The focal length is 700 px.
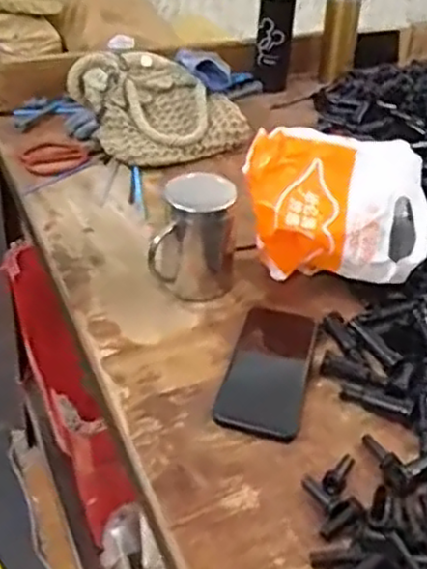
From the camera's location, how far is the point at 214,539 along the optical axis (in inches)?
22.44

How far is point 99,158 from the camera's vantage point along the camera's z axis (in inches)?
39.78

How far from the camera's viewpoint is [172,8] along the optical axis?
2581 millimetres

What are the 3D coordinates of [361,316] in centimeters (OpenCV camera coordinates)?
(15.8, 3.1, 76.9)

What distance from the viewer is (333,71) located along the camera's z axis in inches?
49.08

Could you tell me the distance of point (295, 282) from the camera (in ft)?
2.653

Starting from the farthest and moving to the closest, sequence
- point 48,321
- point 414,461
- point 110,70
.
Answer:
point 48,321 > point 110,70 > point 414,461

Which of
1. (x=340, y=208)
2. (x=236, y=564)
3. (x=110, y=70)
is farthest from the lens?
(x=110, y=70)

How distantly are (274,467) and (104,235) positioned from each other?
1.213ft

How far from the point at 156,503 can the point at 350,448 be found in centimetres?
16.9

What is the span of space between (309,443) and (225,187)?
0.857 ft

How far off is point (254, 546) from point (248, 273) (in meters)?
0.316

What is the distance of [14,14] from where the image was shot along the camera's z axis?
2.125 meters

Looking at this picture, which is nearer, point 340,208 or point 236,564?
point 236,564

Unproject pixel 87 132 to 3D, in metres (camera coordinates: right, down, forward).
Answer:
(-0.193, -0.232, 1.053)

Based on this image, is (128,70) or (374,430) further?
(128,70)

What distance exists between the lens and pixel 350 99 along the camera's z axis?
1154mm

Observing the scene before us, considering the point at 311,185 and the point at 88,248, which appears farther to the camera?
the point at 88,248

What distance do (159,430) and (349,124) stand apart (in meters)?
0.652

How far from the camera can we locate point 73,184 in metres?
0.967

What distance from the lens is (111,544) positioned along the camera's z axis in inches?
44.83

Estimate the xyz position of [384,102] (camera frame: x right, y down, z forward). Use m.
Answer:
(0.278, -0.295, 1.113)

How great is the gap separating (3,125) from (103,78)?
189mm
